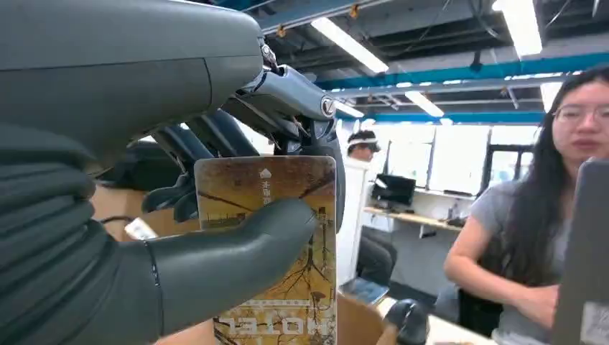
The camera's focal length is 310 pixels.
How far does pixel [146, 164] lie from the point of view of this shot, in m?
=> 0.712 meters
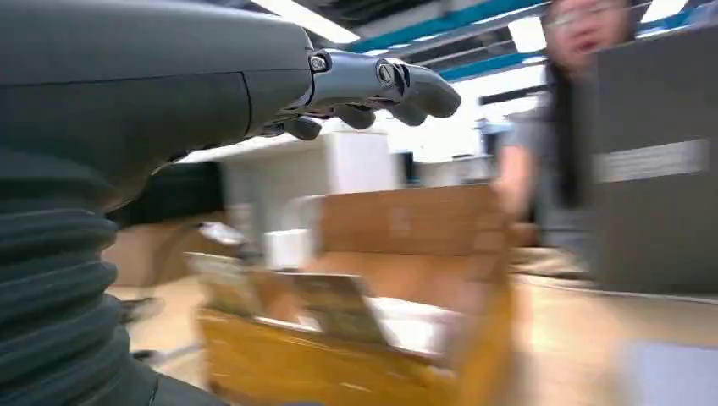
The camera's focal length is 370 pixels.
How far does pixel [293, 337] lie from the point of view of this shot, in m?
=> 0.236 meters
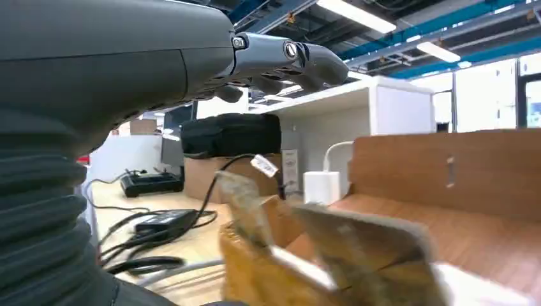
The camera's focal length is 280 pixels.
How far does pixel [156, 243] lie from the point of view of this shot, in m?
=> 0.413 meters
